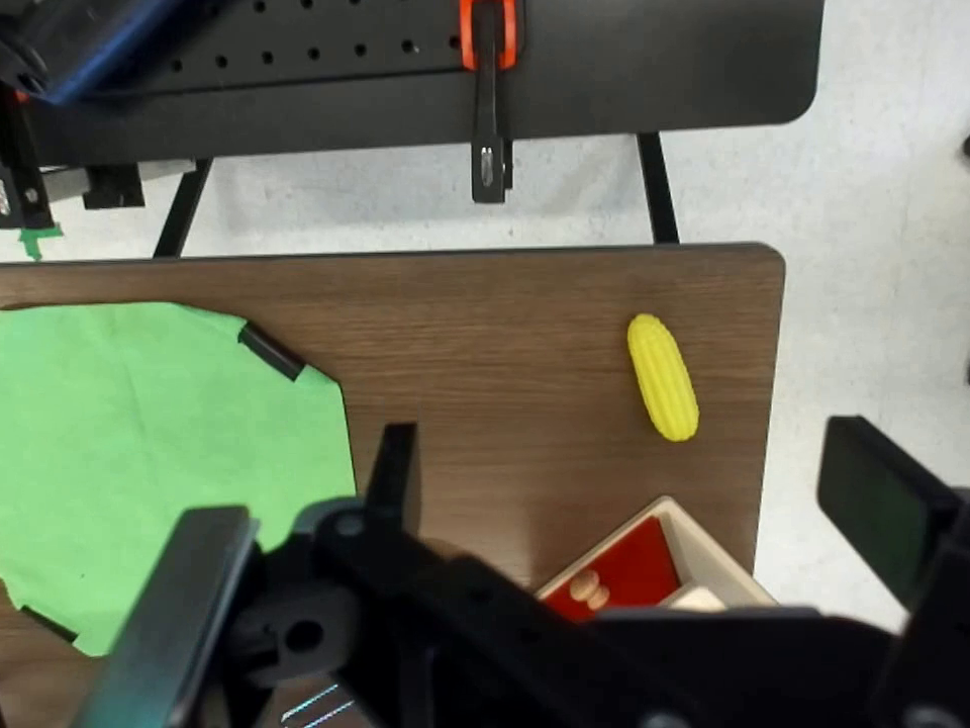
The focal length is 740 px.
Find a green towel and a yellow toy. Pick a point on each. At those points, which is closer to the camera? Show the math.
Green towel: pixel (122, 421), depth ≈ 53.3 cm
Yellow toy: pixel (653, 347), depth ≈ 48.4 cm
Compare the depths: 48.4 < 53.3
Closer: yellow toy
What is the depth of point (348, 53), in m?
0.397
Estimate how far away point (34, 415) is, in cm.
53.3
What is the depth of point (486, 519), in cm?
55.7
